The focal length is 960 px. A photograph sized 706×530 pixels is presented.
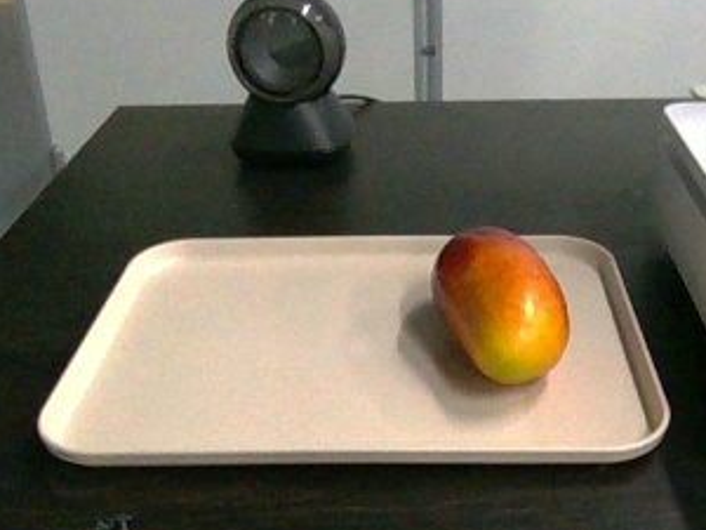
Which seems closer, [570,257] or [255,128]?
[570,257]

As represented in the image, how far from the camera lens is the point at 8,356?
0.538 metres

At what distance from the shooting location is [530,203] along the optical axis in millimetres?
677

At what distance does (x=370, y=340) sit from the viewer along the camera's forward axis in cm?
52.4

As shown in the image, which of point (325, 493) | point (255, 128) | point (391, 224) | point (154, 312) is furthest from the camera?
point (255, 128)

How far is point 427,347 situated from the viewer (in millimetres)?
513

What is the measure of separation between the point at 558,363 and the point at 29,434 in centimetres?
26.7

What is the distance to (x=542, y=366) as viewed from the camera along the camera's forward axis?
1.499 ft

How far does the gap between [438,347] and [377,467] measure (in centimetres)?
10.0

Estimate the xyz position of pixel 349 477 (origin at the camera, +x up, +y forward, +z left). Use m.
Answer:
(-0.097, 0.428, 0.001)

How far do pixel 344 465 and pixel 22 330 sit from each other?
231 mm

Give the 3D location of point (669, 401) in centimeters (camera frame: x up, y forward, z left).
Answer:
(-6.8, 45.8, -15.7)

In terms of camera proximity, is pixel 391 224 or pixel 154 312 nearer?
pixel 154 312

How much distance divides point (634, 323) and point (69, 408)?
29.5cm

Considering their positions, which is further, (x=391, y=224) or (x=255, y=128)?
(x=255, y=128)

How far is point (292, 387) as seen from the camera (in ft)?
1.605

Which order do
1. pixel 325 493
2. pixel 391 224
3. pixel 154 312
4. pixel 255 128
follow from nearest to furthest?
pixel 325 493 → pixel 154 312 → pixel 391 224 → pixel 255 128

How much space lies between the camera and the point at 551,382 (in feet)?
1.564

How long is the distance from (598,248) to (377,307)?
0.145 m

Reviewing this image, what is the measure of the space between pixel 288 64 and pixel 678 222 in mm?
344

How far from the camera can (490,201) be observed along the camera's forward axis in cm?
68.7

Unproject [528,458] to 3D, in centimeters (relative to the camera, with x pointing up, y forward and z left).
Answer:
(-8.7, 41.8, -7.9)

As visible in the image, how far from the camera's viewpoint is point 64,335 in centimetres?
55.6
